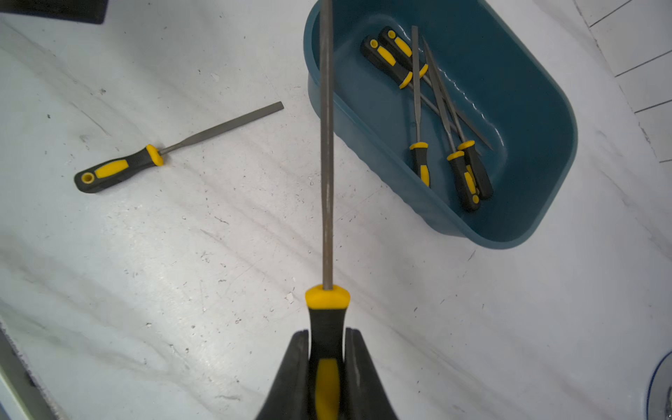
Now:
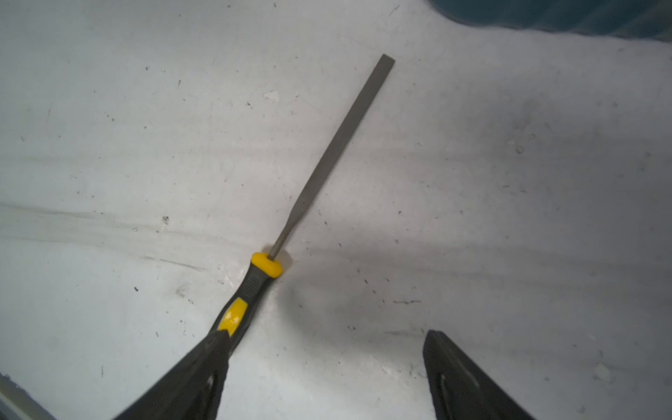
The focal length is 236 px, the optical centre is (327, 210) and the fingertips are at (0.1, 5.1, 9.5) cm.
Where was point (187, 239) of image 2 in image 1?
[110, 111]
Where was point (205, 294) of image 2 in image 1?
[101, 149]
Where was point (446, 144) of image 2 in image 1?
[284, 160]
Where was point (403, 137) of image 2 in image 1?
[267, 144]
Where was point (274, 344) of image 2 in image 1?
[130, 202]
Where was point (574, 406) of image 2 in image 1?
[269, 307]
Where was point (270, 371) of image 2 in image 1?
[117, 216]
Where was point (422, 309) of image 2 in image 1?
[227, 228]
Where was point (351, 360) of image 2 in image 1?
[172, 234]
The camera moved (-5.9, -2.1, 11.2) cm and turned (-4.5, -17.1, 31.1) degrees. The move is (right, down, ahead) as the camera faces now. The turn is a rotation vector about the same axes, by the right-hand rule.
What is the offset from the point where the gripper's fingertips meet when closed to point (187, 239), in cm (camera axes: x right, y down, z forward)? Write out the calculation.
Match in image 1: (110, 111)
Lens distortion: small, but non-square pixels can throw off triangulation
Estimated depth ~ 13.8 cm
Right of the camera = (x - centre x) * depth / focal length = (187 - 327) * 13.8 / 236 = -8.2 cm
Down from the camera = (y - centre y) * depth / focal length = (239 - 210) * 13.8 / 236 = 1.7 cm
Offset = (right, down, depth) - fingertips = (-8.2, 1.7, 13.8) - (0.1, 5.1, 9.5) = (-8.3, -3.4, 4.3) cm
Between the fingers? no
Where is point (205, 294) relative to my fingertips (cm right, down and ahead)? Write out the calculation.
Match in image 1: (101, 149)
Lens distortion: small, but non-square pixels can throw off triangulation
Estimated depth ~ 13.5 cm
Right of the camera ~ -7.0 cm
Down from the camera ~ 4.5 cm
Offset = (right, down, depth) - fingertips = (-7.0, 4.5, 13.5) - (0.1, 5.1, 9.5) = (-7.1, -0.6, 4.0) cm
Between the fingers? no
